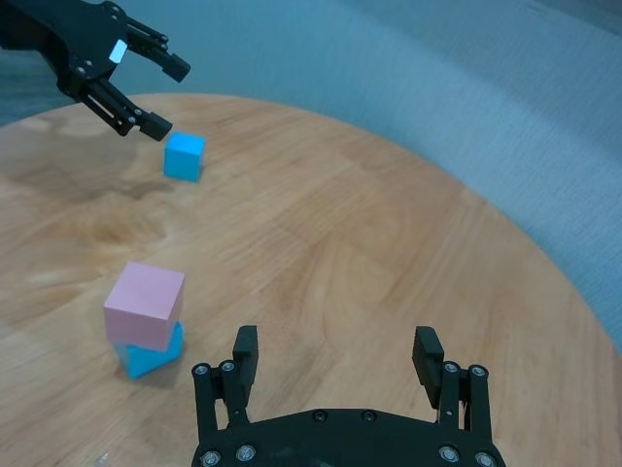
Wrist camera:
Before I do anything, I need to know how wide the blue block at pixel x=185, y=148 is. (Unit: millimeters) No need to be exact. Return JSON. -> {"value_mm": 32}
Please tell me the depth of the blue block at pixel x=185, y=148 as seen from the camera. (Unit: millimeters) No need to be exact. Return JSON. -> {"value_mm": 338}
